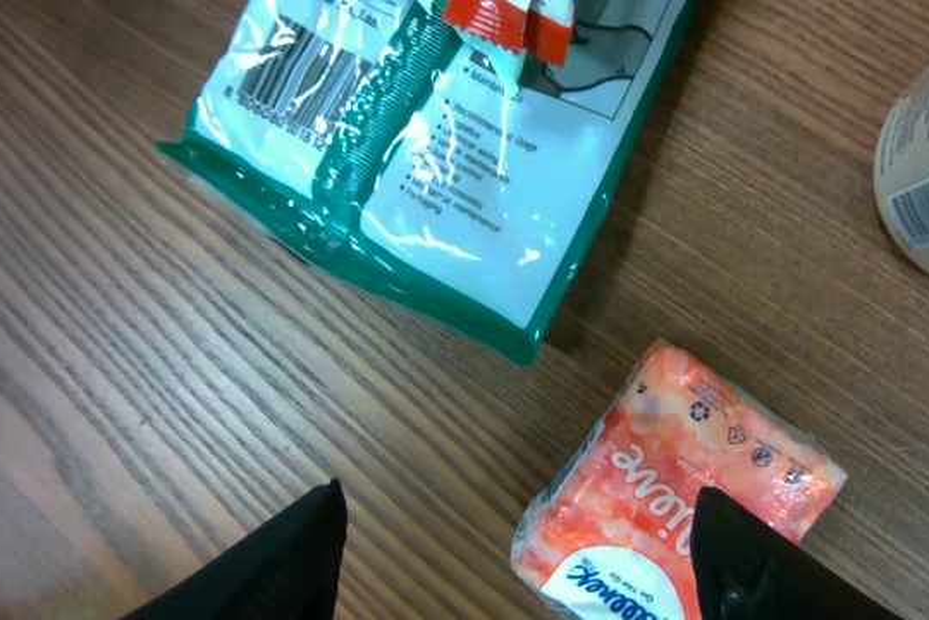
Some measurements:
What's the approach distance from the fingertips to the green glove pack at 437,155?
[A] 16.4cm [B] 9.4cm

B

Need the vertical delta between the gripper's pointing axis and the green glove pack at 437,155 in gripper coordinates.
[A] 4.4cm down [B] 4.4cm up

B

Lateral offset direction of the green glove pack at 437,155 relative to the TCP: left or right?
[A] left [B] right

A

